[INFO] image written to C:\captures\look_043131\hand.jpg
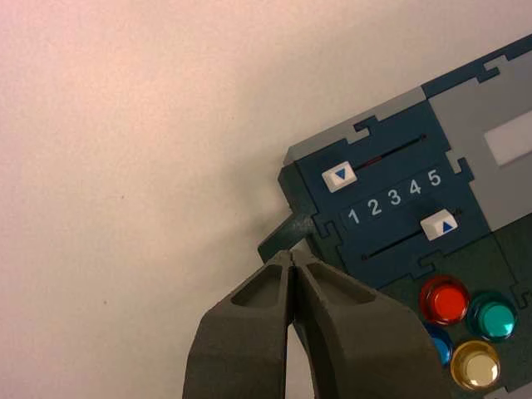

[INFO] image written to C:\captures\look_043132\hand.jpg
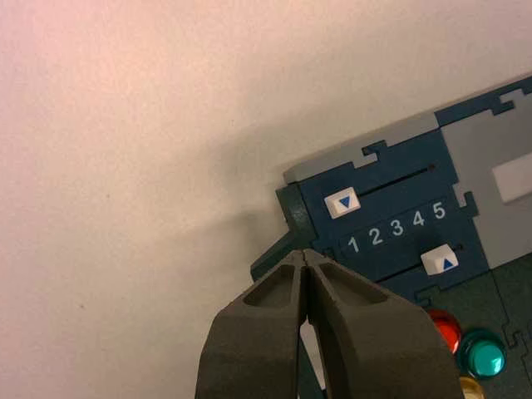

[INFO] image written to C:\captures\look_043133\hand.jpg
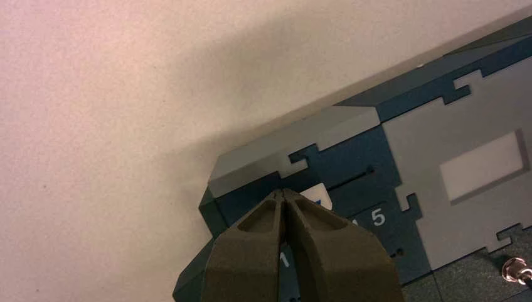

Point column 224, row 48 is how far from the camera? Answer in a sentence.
The z-distance from the camera to point column 224, row 48 is 8.5 inches.
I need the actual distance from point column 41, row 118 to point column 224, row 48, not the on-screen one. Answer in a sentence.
Measured in 3D, the distance from point column 41, row 118 to point column 224, row 48 is 6.1 inches.
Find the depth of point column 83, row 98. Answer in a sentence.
The range from the camera to point column 83, row 98 is 8.4 inches.
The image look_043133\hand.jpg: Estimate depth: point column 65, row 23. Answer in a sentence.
Point column 65, row 23 lies at roughly 8.0 inches from the camera.
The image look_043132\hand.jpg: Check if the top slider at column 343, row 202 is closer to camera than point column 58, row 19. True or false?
True.
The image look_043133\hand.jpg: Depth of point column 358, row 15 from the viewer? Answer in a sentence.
Looking through the camera, point column 358, row 15 is about 8.6 inches away.
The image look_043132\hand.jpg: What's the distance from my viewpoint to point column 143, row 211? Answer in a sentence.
From where the picture was taken, point column 143, row 211 is about 12.1 inches away.
